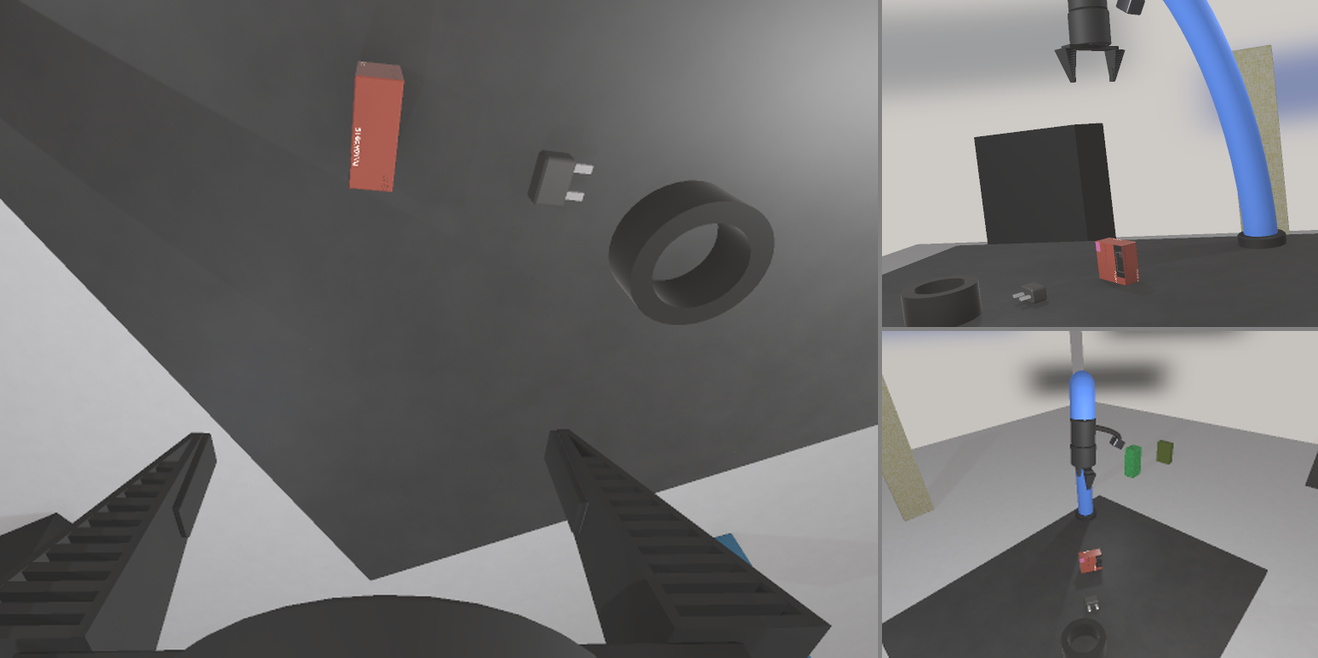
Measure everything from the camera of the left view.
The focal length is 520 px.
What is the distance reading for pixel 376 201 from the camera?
0.43 m

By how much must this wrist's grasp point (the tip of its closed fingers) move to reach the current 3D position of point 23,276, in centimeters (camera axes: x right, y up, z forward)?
(-115.1, 17.7, 123.4)

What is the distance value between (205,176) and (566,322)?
1.146 feet

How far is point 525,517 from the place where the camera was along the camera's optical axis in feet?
2.26

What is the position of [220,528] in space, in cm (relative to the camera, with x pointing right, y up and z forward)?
(-89.4, -81.1, 204.9)

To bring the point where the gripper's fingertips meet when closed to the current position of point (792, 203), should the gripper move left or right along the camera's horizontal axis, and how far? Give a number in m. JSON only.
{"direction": "right", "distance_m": 0.310}

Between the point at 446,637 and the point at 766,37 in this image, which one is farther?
the point at 766,37

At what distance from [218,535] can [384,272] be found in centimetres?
203.1

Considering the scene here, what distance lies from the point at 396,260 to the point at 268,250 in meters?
0.11

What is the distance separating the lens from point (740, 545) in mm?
2411

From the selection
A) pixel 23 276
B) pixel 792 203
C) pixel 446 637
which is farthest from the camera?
pixel 23 276

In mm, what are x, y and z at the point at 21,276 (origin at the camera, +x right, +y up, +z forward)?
(-1173, 149, 1358)

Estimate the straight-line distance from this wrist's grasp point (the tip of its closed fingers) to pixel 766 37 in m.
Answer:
0.43

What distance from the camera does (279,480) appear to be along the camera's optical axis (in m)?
0.61

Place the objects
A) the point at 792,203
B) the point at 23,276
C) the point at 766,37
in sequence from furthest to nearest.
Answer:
the point at 23,276 > the point at 792,203 > the point at 766,37

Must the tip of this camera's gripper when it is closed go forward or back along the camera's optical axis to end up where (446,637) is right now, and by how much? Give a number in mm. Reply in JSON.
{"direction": "back", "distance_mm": 70}

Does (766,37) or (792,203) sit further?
(792,203)

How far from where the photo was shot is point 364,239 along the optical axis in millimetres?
448

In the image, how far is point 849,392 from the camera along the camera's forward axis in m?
0.61

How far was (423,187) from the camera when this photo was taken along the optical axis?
42.8 cm

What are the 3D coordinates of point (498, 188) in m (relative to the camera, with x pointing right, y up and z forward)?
(0.047, 0.116, 0.436)

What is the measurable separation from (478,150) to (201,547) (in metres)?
2.25

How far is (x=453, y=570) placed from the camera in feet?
7.70

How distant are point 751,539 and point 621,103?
8.379ft

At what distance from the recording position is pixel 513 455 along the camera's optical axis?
621 millimetres

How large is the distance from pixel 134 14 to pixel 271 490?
73.40 inches

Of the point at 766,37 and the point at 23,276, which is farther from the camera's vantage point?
the point at 23,276
